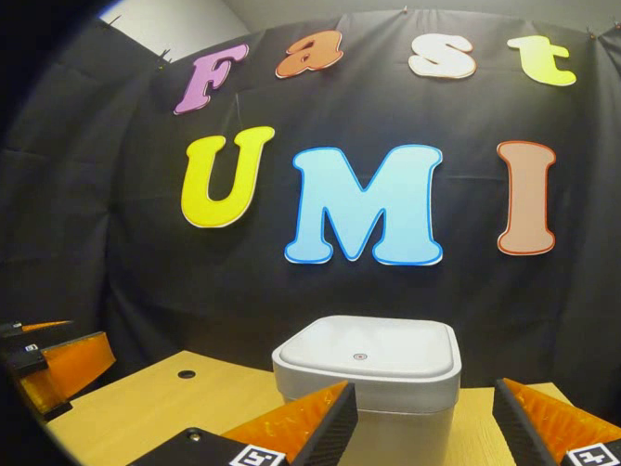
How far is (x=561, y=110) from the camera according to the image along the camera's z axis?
0.51 meters

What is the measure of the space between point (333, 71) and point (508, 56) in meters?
0.52

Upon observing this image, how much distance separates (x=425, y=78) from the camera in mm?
663

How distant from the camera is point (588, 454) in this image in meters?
0.03

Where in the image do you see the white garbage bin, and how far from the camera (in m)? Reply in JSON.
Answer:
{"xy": [372, 408], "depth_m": 0.233}

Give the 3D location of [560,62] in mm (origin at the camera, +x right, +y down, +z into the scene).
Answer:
(658, -647, 520)

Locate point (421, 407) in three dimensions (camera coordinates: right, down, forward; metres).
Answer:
(0.089, 0.184, 0.216)

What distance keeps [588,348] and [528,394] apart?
0.72 meters

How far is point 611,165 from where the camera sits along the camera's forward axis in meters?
0.43

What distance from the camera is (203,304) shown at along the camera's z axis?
0.82 m

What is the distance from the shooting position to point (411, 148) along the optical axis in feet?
2.07

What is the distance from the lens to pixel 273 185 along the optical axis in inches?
29.98

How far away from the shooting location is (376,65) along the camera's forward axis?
0.72 m

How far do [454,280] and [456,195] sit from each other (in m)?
0.22

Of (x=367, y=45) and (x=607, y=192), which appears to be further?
(x=367, y=45)

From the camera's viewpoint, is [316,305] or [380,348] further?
[316,305]

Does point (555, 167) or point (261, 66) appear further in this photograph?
point (261, 66)

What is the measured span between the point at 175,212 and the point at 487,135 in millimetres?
894

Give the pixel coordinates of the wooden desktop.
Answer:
(135, 408)
